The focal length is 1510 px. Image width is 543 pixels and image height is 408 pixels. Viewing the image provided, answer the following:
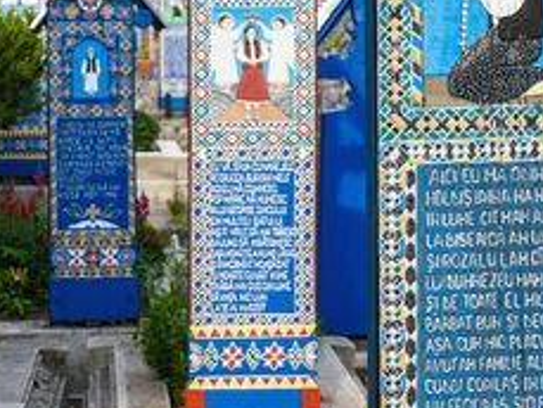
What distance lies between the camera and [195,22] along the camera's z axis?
6528mm

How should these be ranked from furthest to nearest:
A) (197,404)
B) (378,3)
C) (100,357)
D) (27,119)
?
1. (27,119)
2. (100,357)
3. (197,404)
4. (378,3)

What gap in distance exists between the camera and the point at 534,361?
4367 millimetres

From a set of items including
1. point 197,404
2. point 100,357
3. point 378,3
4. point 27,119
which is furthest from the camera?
point 27,119

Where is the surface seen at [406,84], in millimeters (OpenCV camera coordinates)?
(382, -339, 4289)

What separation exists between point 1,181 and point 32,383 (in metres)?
8.36

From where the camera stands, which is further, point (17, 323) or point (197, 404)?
point (17, 323)

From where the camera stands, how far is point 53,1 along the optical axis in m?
9.46

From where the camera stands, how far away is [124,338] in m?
8.61

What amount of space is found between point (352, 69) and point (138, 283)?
77.4 inches

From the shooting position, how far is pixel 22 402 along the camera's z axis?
6877 mm

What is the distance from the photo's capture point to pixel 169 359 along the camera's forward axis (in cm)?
725

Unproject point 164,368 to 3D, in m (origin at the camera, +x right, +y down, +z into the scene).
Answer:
(-0.52, 0.79, 7.31)

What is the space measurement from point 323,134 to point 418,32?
4.16 meters

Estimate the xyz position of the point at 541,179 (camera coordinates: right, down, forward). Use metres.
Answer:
(0.76, -0.07, 4.31)

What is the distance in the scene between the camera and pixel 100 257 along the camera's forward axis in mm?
9227

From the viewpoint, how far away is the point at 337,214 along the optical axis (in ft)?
28.0

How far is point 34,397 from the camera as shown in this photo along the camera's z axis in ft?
23.8

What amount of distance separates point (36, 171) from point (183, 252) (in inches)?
214

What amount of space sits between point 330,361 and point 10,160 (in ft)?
28.9

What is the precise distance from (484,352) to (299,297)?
228 cm

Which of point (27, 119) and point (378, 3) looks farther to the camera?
point (27, 119)
